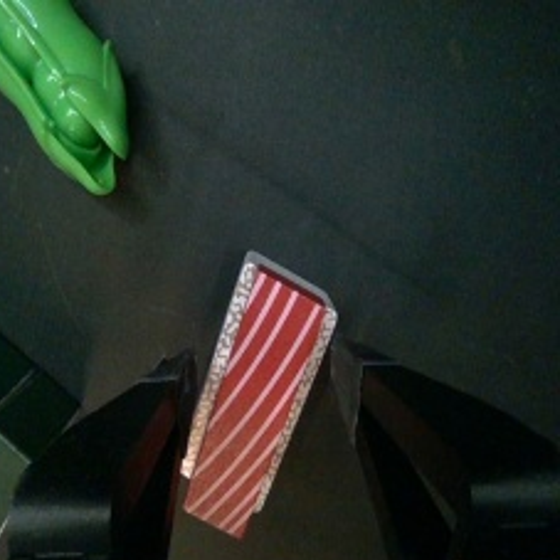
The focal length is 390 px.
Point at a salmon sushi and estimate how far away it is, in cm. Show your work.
Pixel: (257, 391)
Endpoints: (209, 384), (300, 415)
Apparent size = sqrt((300 - 209)^2 + (415 - 384)^2) = 96 px
Real size ≈ 3.6 cm
Depth = focal length * real size / apparent size = 390 * 3.6 / 96 = 14.6 cm
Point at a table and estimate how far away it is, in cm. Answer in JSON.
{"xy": [398, 149], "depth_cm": 15.6}
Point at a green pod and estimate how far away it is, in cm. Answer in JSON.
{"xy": [53, 75], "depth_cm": 12.4}
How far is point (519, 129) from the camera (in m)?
0.151
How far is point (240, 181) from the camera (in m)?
0.162
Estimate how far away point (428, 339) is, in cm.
16.9
